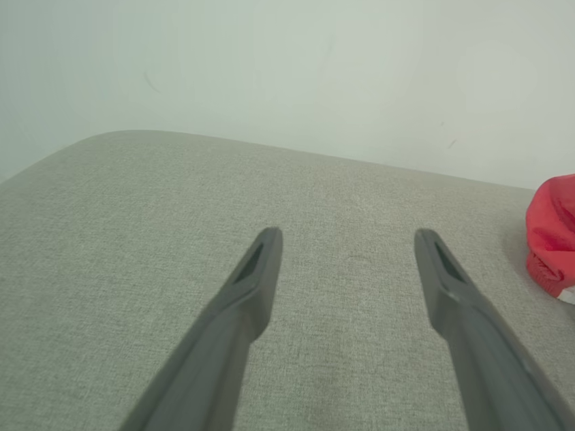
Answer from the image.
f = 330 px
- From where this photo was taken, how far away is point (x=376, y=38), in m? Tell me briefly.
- Point (x=376, y=38) is at a depth of 0.548 metres.
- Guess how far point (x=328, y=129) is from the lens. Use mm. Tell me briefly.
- Along the camera's viewing axis, point (x=328, y=129) is 637 millimetres out.
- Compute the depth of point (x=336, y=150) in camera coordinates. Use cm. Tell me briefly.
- From the lens, point (x=336, y=150) is about 65.3 centimetres away.
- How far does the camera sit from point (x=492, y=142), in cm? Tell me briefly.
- In this image, the depth of point (x=492, y=142) is roughly 59.8 centimetres.
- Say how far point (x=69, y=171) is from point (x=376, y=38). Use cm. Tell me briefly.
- Straight-line distance, point (x=69, y=171) to point (x=376, y=38): 48.9 centimetres.
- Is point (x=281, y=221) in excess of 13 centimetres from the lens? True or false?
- true
